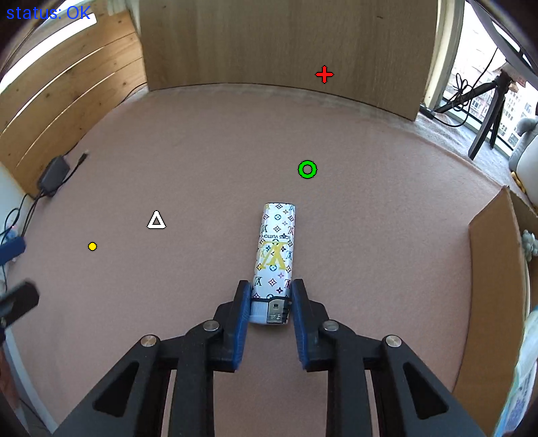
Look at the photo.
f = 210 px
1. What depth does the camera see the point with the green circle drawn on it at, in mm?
Roughly 167 mm.
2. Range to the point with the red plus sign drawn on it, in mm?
Somewhere near 225 mm.
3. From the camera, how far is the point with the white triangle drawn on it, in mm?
150 mm.
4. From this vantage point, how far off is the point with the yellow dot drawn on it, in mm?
Somewhere near 142 mm.
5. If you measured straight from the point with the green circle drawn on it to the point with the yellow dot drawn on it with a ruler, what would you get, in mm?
Estimated: 210 mm.
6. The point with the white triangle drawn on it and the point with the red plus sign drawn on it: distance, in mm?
Close to 285 mm.
